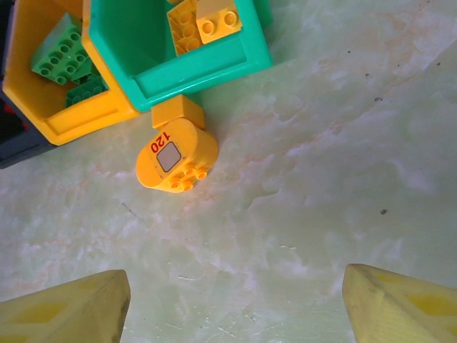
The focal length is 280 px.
**Question:** If you walked around to the far side and faced the camera, would the yellow brick at x=218, y=17 be on your right or left relative to the green brick at x=61, y=55?
**Answer:** left

**Question:** Shove the yellow brick at x=218, y=17 away from the green brick at x=61, y=55: does it go right or left in this picture?
**Answer:** right

